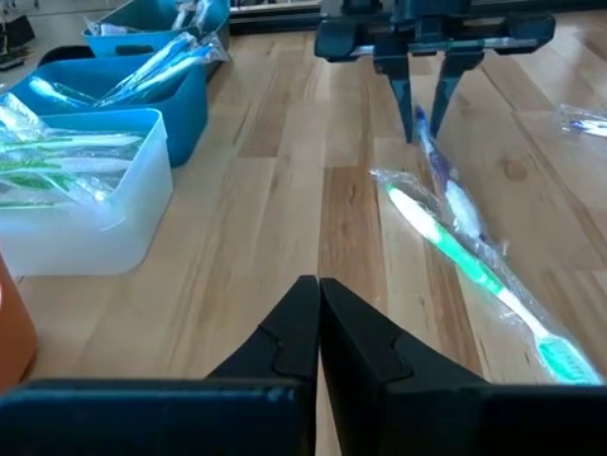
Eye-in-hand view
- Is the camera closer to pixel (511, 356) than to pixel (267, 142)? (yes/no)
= yes
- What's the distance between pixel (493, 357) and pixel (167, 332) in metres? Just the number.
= 0.186
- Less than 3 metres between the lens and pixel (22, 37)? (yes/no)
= no
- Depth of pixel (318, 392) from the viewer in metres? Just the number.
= 0.213
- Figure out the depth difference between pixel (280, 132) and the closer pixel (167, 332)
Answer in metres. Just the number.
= 0.180
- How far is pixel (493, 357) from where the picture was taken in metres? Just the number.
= 0.222
